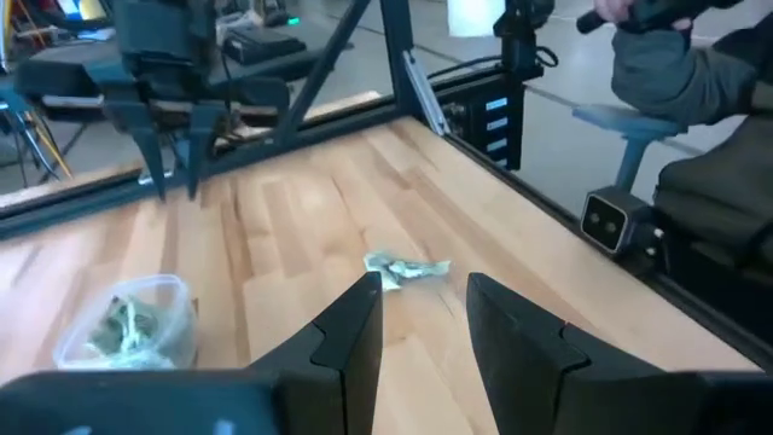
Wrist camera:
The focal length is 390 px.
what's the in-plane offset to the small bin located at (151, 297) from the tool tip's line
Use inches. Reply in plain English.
In its own frame, the gripper should go toward the small bin by 8.8 inches left and 5.0 inches down.

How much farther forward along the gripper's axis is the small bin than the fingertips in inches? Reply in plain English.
Only counting the approach direction, the small bin is forward of the fingertip plane by 8.0 inches.

